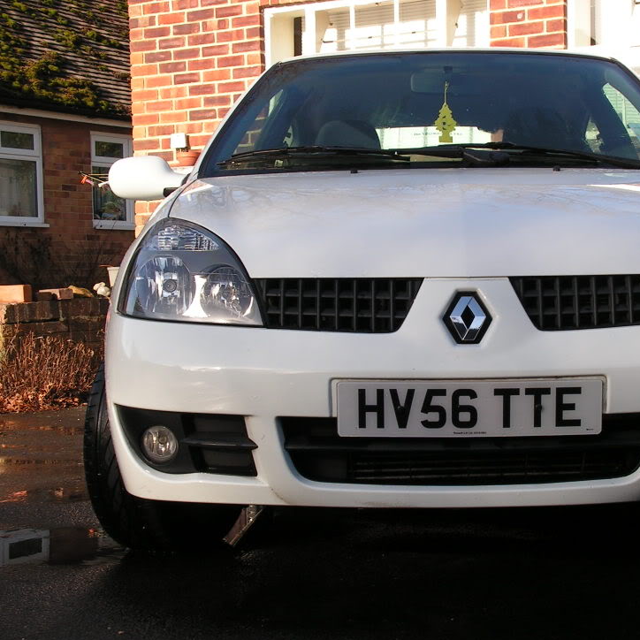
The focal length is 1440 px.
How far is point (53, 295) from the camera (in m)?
9.066
